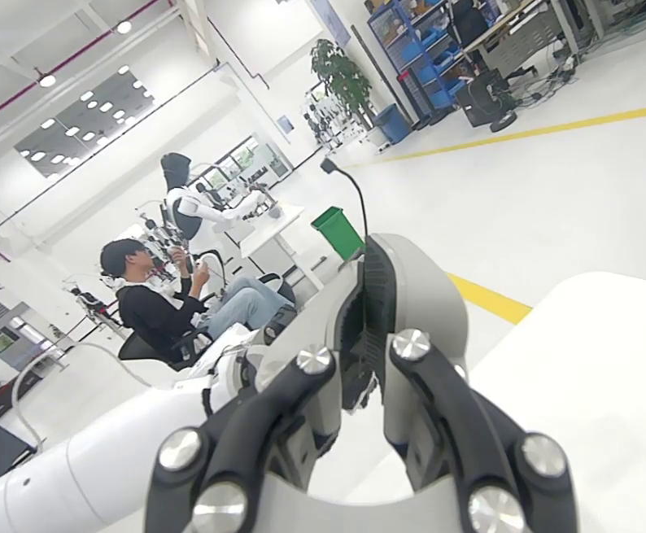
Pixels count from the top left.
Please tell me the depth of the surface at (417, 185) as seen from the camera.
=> The depth of the surface at (417, 185) is 3.36 m.
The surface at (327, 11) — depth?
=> Seen from the camera, the surface at (327, 11) lies at a depth of 4.25 m.
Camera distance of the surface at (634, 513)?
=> The picture puts the surface at (634, 513) at a depth of 0.27 m.
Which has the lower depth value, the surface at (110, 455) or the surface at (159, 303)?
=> Measured from the camera, the closer of the surface at (110, 455) and the surface at (159, 303) is the surface at (110, 455).
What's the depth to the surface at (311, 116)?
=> The z-distance from the camera to the surface at (311, 116) is 6.08 m.
